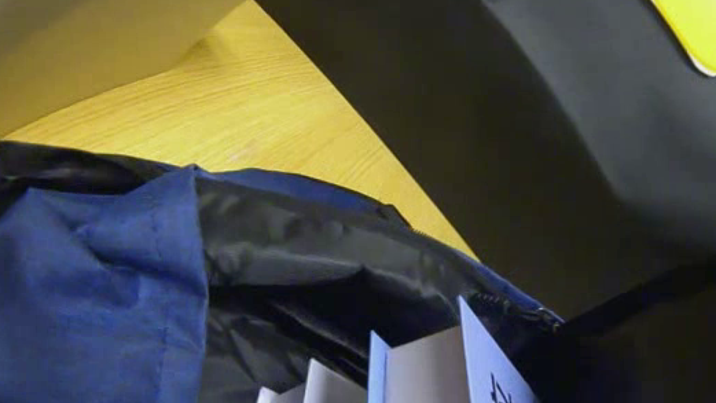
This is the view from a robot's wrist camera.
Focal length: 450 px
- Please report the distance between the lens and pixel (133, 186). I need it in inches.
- About 6.0 in.
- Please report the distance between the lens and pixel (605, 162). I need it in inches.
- About 15.6 in.
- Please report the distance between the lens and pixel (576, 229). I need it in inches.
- About 17.2 in.
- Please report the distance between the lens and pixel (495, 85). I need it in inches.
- About 16.0 in.
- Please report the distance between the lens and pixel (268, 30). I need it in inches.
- About 16.5 in.
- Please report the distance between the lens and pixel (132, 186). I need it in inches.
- About 6.0 in.
